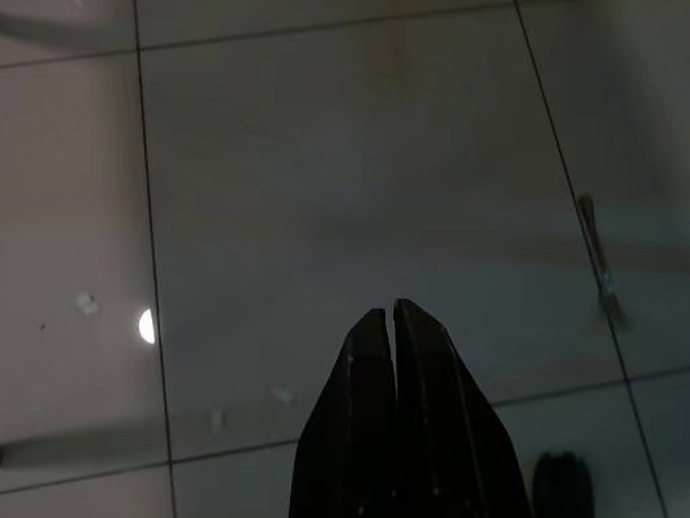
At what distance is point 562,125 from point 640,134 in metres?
0.123

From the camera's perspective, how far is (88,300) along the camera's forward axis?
2.305 ft

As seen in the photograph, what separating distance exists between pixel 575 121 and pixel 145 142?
64.4cm

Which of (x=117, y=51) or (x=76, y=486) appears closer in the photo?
(x=76, y=486)

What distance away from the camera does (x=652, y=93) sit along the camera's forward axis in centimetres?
83.5

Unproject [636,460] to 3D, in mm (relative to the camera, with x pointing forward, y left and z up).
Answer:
(686, -371, -256)

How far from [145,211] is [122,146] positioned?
0.109m

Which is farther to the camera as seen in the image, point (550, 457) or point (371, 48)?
point (371, 48)

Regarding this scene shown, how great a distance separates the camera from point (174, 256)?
0.726 metres

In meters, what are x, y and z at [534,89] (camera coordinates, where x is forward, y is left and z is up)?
(0.827, -0.292, 0.262)

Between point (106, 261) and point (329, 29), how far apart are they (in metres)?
0.481

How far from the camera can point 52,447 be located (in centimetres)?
65.4

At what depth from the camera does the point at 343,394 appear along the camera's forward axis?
3.17 inches

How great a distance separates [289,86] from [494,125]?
318 millimetres

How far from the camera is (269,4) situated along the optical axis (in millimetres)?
840

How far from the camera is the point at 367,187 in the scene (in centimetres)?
80.1

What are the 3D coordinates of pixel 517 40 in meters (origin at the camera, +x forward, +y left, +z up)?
(0.842, -0.271, 0.344)

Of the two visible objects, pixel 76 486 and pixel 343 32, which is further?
pixel 343 32

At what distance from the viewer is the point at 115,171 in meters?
0.762

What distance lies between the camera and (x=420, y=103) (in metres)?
0.823

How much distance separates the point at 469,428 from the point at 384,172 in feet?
2.461
